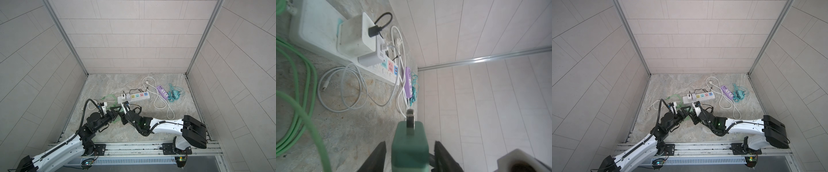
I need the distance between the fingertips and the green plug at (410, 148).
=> 23 millimetres
